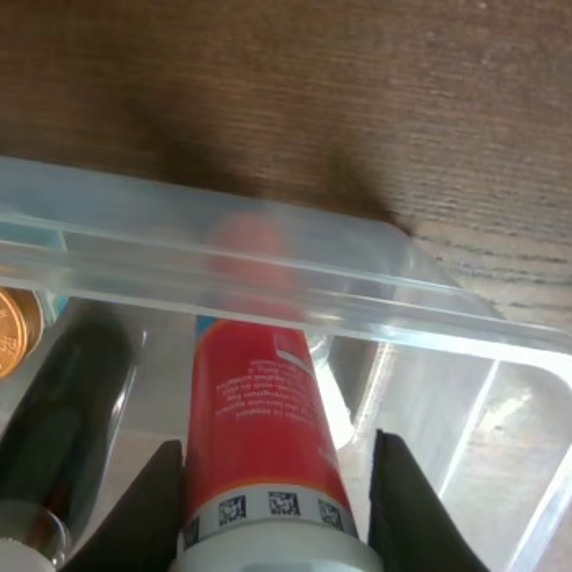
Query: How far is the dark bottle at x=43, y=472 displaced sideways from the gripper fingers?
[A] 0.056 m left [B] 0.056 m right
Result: A
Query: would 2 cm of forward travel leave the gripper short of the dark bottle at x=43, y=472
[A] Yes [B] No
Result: A
